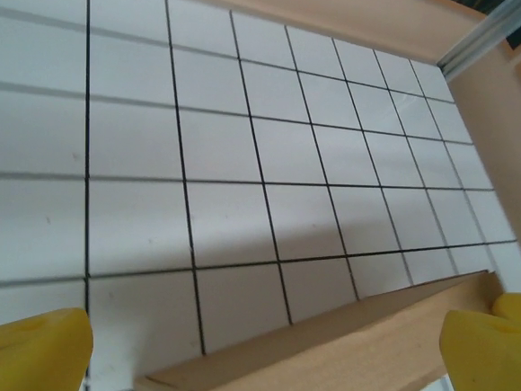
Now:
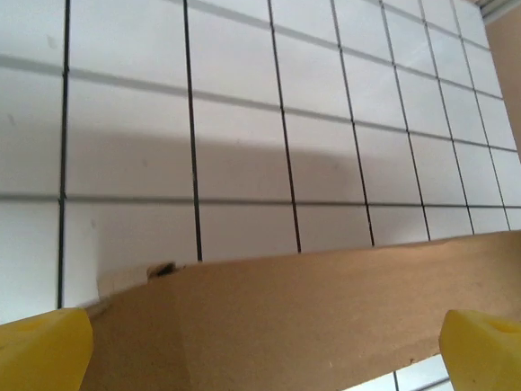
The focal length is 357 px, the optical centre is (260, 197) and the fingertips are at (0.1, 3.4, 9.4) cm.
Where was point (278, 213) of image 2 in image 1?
[266, 277]
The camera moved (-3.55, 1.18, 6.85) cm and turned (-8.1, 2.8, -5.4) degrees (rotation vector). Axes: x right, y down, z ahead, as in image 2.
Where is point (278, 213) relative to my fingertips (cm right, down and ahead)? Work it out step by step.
Match in image 1: (266, 277)
Lens distortion: small
Corrected for the turn = (266, 277) rotated by (8.1, -2.8, 5.4) degrees = (244, 225)
Disparity in x = 244 - 278 = -34 px
Pixels from centre = 244 - 260 = -16 px
Depth = (focal length * move right - pixels from centre * move ahead) / disparity = (357 * (-3.55) - (-16) * 6.85) / (-34) = (-1267.35 - (-109.6)) / (-34) = -1157.75 / (-34) = 34.1 cm
Right of the camera = (x - centre x) * depth / focal length = (278 - 260) * 34.1 / 357 = 1.7 cm
Down from the camera = (y - centre y) * depth / focal length = (213 - 197) * 34.1 / 357 = 1.5 cm
From the fingertips = (right, down, depth) - fingertips = (1.7, 1.5, 34.1) - (0.1, 3.4, 9.4) = (1.6, -1.9, 24.7) cm
Between the fingers? no
